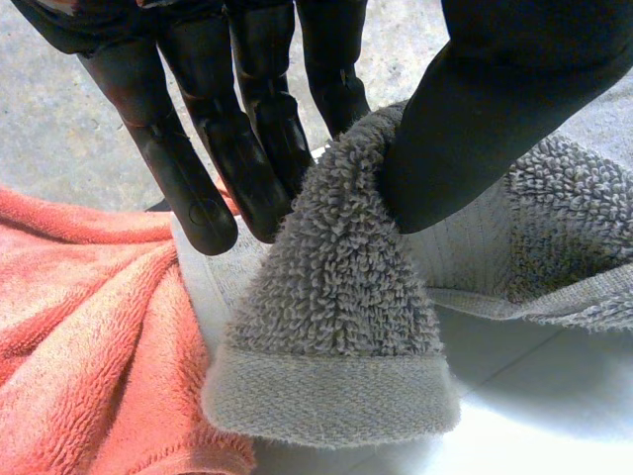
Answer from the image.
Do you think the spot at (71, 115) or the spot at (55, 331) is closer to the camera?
spot at (55, 331)

